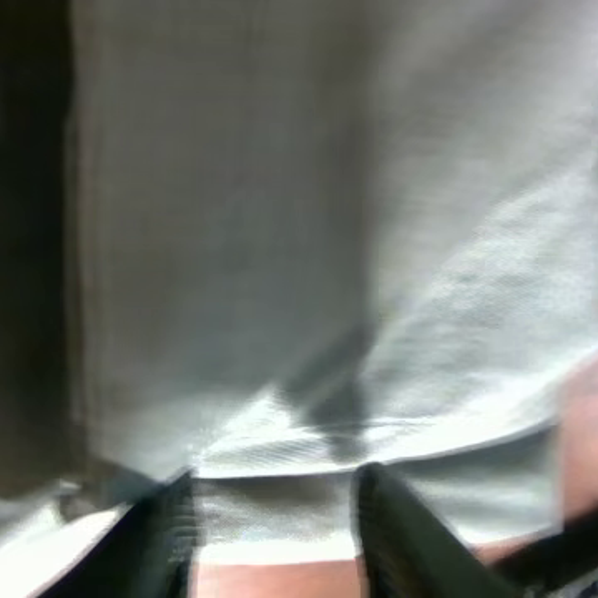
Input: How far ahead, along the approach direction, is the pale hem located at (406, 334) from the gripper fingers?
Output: Around 4.6 cm forward.
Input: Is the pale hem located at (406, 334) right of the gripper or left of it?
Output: Looks like right.
